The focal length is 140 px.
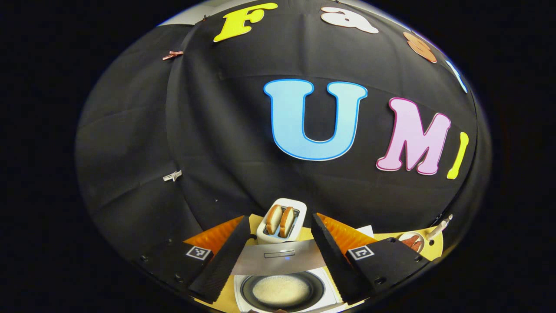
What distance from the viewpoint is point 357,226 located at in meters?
0.517

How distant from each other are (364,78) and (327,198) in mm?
506

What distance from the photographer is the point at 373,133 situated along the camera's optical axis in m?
0.367

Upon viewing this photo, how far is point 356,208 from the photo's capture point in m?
0.482

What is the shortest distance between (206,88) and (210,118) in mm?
143

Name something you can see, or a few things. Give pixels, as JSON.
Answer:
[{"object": "white toaster", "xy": [282, 221]}, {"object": "lid", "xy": [278, 256]}]

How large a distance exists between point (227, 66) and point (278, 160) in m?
0.455

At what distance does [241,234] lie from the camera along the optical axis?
117mm

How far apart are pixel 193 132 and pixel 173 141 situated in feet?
0.421

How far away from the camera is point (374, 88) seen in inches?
11.94

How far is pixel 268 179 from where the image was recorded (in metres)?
0.539

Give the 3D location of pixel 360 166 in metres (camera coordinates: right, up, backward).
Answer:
(0.282, -0.026, -0.421)

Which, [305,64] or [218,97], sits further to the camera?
[218,97]

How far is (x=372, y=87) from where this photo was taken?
30.4cm

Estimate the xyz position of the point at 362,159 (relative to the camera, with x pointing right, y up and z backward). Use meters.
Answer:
(0.283, 0.002, -0.411)

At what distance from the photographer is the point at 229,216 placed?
2.289 ft

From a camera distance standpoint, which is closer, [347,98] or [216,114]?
[347,98]

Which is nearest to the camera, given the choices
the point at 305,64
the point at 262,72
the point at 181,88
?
the point at 305,64
